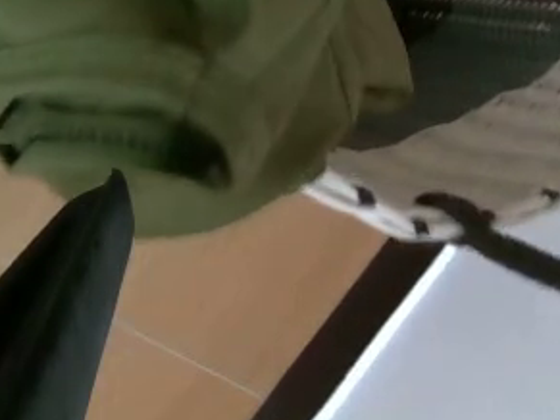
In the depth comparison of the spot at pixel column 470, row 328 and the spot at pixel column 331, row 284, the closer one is the spot at pixel column 470, row 328.
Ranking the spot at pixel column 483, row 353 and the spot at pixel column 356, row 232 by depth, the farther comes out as the spot at pixel column 356, row 232.
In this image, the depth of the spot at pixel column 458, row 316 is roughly 712mm.
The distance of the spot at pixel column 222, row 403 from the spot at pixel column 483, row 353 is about 338mm.
